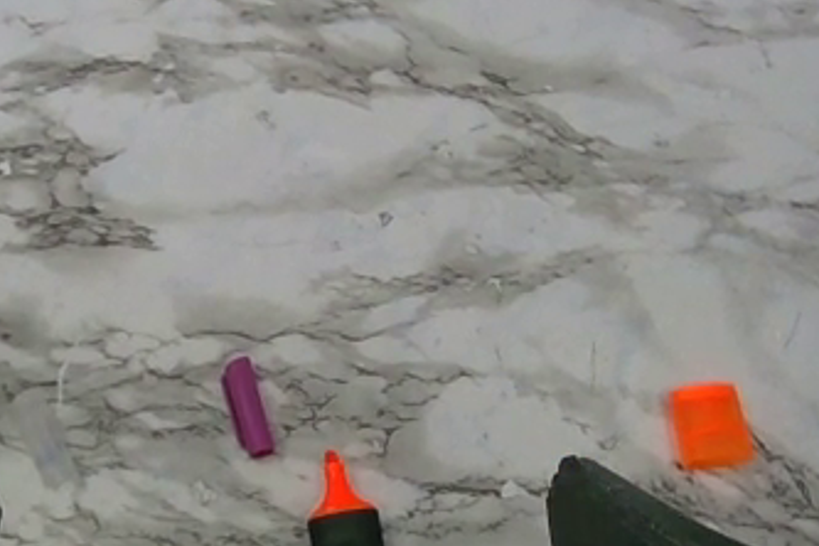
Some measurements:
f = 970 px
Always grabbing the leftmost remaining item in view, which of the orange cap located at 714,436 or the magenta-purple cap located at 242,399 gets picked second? The orange cap
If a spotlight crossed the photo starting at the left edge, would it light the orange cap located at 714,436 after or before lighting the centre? After
